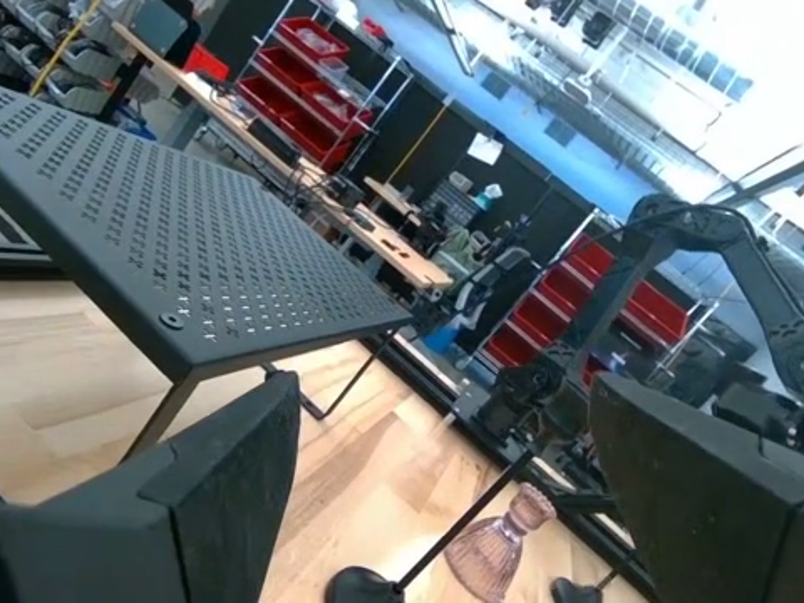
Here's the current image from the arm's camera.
[INFO] lateral correction for the black perforated metal rack at pixel (148, 235): Left.
